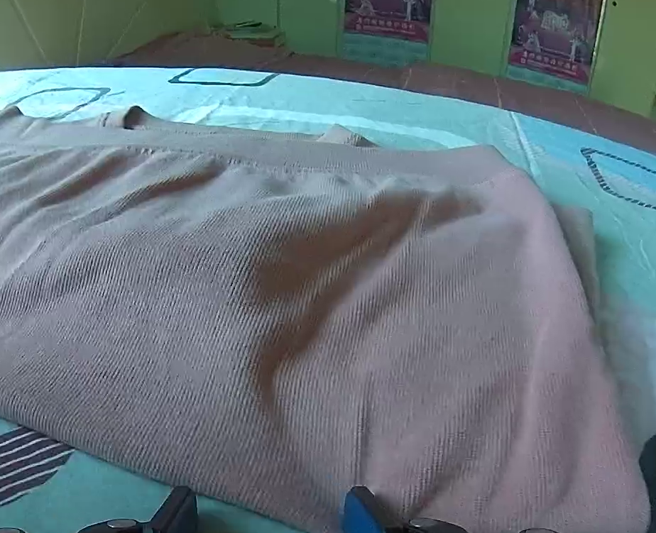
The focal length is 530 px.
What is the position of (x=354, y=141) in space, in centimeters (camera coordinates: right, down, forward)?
(2.0, -9.1, 37.8)

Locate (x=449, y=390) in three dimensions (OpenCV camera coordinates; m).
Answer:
(0.044, 0.043, 0.185)

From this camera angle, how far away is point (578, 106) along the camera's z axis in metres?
1.590

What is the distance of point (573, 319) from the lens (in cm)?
21.3

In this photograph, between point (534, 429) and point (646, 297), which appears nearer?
point (534, 429)

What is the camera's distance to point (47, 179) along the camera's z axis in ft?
0.957

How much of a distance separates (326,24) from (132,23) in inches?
37.39

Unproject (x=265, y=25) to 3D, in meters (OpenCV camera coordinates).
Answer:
(-0.258, -1.145, 2.307)

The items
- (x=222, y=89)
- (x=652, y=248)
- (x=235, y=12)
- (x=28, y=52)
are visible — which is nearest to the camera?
(x=652, y=248)

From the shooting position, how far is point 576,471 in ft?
0.513

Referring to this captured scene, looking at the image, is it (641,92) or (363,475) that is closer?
(363,475)

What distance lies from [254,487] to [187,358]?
0.058 metres

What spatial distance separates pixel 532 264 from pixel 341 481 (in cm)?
16.5

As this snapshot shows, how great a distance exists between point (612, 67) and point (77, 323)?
8.283 feet

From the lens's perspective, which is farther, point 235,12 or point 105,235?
point 235,12

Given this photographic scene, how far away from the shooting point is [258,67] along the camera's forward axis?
172.0 cm

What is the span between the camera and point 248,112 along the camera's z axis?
0.447m

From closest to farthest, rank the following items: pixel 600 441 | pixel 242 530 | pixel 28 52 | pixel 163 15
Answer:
1. pixel 242 530
2. pixel 600 441
3. pixel 28 52
4. pixel 163 15

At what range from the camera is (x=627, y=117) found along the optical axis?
162.6 centimetres

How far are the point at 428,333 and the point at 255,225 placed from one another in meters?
0.089

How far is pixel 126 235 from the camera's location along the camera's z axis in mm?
228

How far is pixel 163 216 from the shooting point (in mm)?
245

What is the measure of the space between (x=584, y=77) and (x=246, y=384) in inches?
97.11
